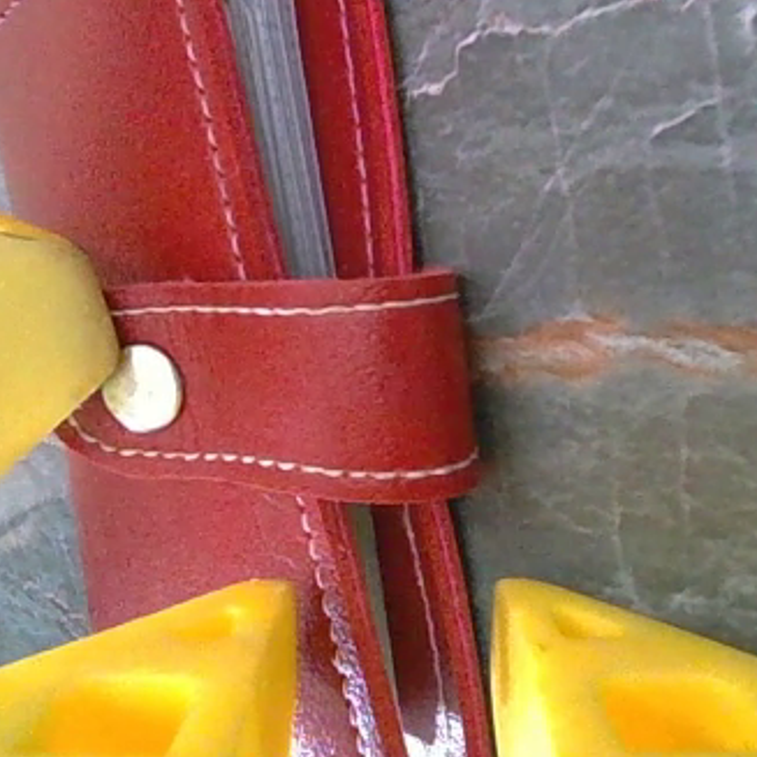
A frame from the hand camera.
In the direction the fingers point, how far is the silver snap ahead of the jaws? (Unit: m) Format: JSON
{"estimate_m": 0.016}
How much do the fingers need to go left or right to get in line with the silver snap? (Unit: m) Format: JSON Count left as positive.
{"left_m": 0.028}
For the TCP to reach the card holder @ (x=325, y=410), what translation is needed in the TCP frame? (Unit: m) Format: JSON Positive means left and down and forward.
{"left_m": 0.007, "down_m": -0.023, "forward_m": 0.005}
